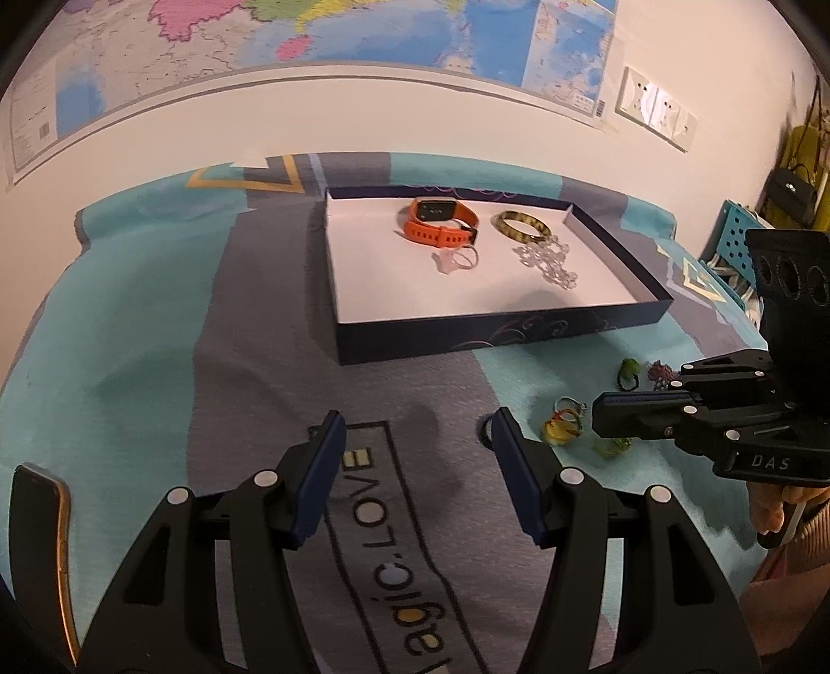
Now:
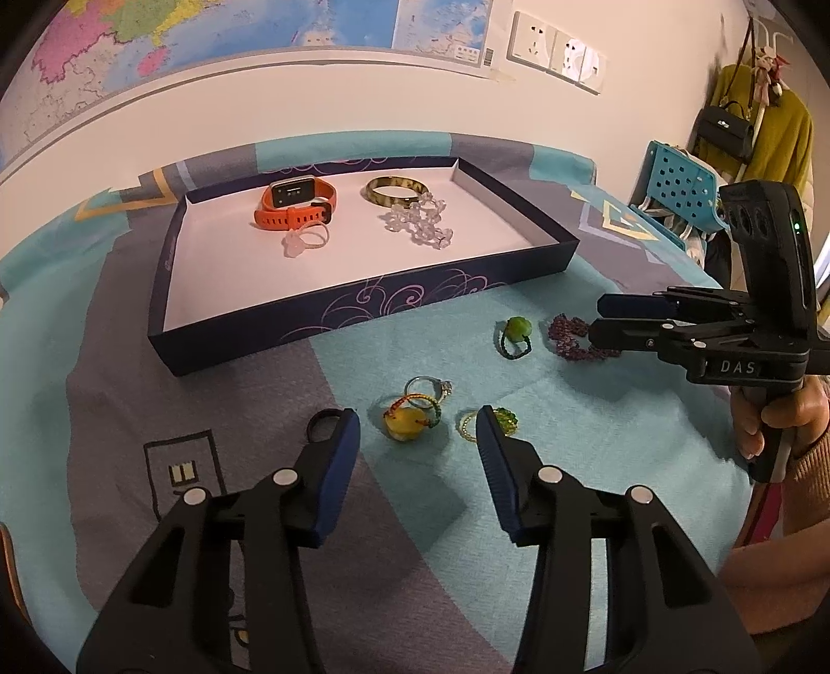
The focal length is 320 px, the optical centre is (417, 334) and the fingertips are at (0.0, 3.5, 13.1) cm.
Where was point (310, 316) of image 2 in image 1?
[482, 332]
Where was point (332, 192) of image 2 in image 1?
[473, 218]
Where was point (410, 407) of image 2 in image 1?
[563, 419]
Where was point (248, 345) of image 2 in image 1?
[419, 348]
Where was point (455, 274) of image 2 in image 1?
[590, 316]
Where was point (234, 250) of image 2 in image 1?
[387, 255]
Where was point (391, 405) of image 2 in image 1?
[551, 416]
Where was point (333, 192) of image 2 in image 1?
[475, 218]
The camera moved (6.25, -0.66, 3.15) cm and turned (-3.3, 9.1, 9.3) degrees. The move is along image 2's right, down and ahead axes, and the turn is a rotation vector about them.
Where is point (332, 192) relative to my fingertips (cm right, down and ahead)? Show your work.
Same point in image 1: (473, 218)
Lens distortion: too large to triangulate
Depth: about 25.1 cm
Right of the camera: about -7.4 cm
Down from the camera: about -12.4 cm
Offset = (right, down, depth) - fingertips = (-7.4, -12.4, 25.1) - (0.0, 3.5, 13.1) = (-7.4, -15.9, 12.0) cm
Between the fingers? no
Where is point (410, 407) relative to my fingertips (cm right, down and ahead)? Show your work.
Same point in image 1: (563, 419)
Lens distortion: too large to triangulate
Depth: about 13.7 cm
Right of the camera = (x - centre x) * depth / focal length = (410 - 417) * 13.7 / 320 = -0.3 cm
Down from the camera = (y - centre y) * depth / focal length = (407 - 334) * 13.7 / 320 = 3.1 cm
Offset = (right, down, depth) - fingertips = (-0.3, 3.1, 13.7) - (0.0, 3.5, 13.1) = (-0.3, -0.4, 0.6) cm
Between the fingers? maybe
